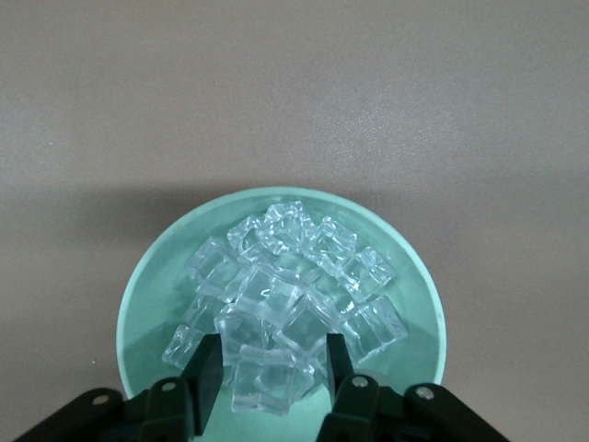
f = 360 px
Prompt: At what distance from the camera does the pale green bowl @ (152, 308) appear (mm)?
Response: approximately 158 mm

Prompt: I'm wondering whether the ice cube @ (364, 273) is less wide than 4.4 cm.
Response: yes

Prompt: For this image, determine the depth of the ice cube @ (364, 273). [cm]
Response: approximately 16.7 cm

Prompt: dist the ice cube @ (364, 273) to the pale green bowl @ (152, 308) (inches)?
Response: approximately 3.8 in

